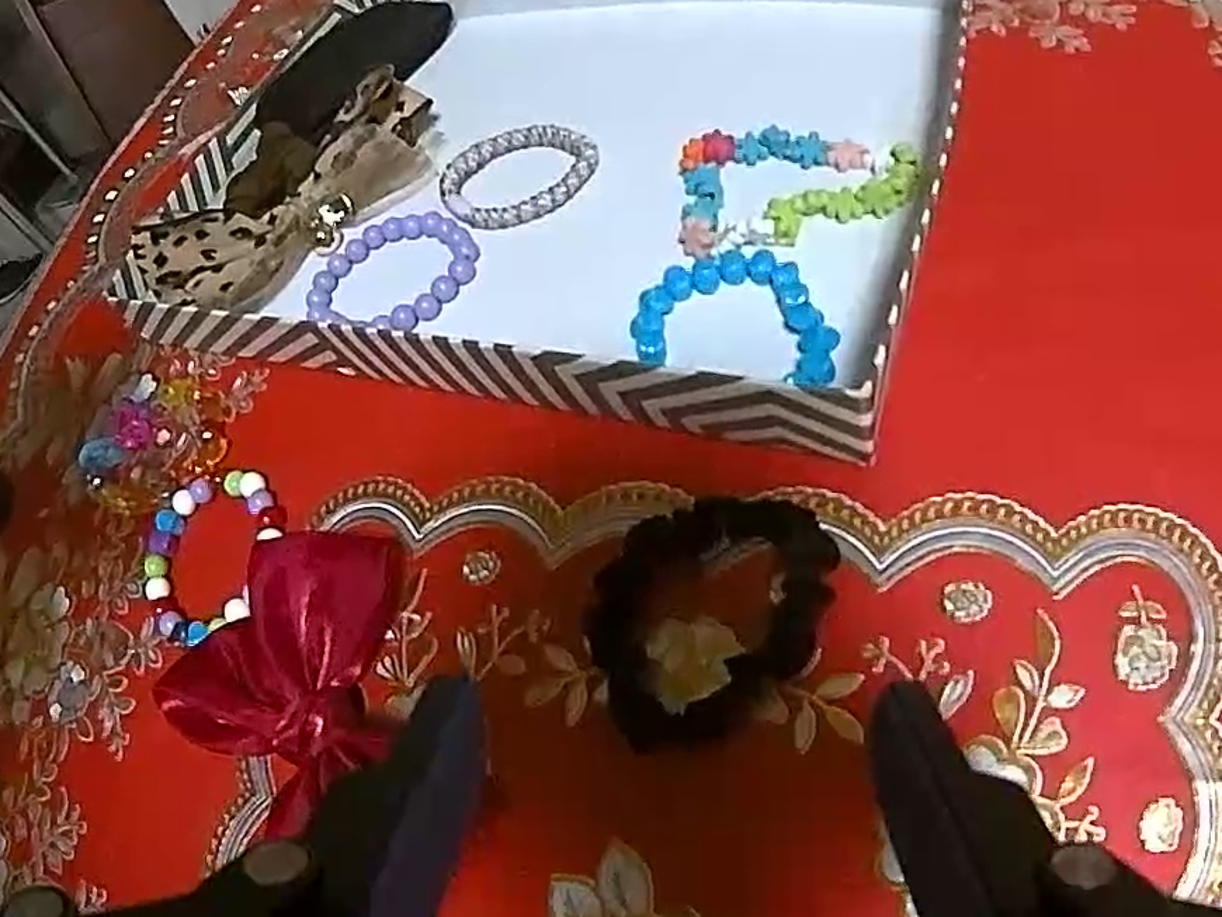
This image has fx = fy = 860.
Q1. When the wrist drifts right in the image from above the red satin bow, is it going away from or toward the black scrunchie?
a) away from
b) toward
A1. b

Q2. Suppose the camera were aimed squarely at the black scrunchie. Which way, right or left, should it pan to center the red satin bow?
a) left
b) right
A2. a

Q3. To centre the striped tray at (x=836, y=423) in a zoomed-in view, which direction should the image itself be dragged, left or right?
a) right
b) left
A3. b

